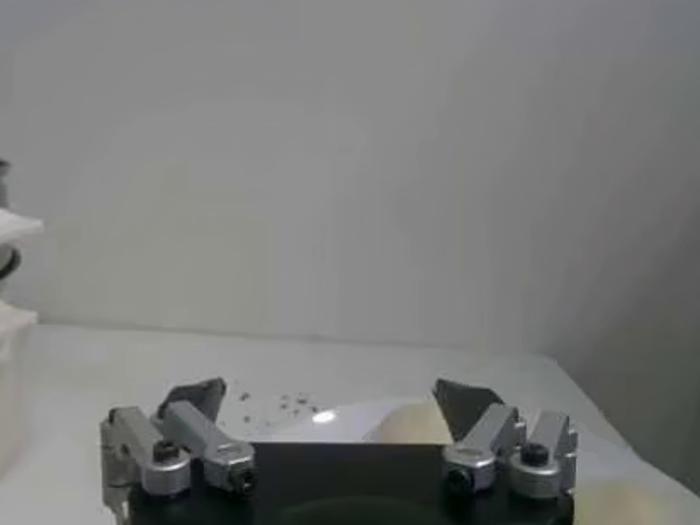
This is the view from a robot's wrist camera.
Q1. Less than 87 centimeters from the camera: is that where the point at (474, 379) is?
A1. yes

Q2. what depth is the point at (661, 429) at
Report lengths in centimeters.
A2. ~66.4 centimeters

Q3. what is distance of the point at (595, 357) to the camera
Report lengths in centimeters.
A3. ~64.7 centimeters

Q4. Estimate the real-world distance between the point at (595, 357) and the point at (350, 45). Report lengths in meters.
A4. ~0.437 meters

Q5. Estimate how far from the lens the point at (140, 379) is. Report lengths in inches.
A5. ~21.5 inches

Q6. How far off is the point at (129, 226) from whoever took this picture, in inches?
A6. ~25.2 inches

